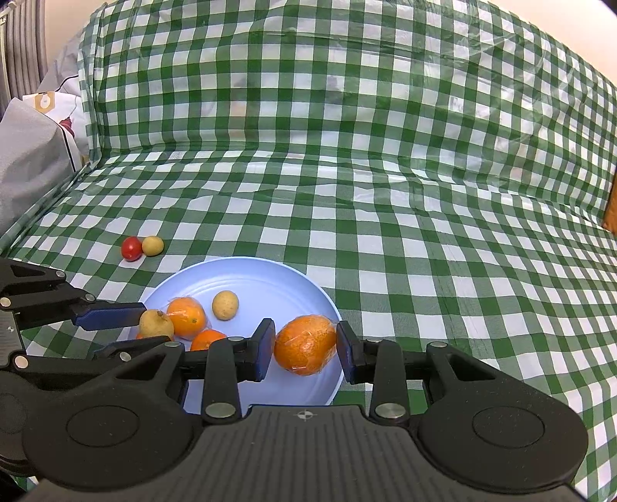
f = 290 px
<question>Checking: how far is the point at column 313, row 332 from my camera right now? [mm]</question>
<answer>Approx. 140 millimeters</answer>
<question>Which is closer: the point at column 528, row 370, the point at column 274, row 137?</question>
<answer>The point at column 528, row 370</answer>
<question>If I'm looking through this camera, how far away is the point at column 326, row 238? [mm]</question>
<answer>Approx. 378 millimeters</answer>
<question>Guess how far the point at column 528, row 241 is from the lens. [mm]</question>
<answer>Approx. 416 millimeters</answer>
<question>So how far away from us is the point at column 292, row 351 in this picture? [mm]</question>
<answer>Approx. 135 millimeters</answer>
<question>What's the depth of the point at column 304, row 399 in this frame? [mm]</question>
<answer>Approx. 221 millimeters</answer>
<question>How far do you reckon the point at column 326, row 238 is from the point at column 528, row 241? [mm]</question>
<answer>Approx. 387 millimeters</answer>
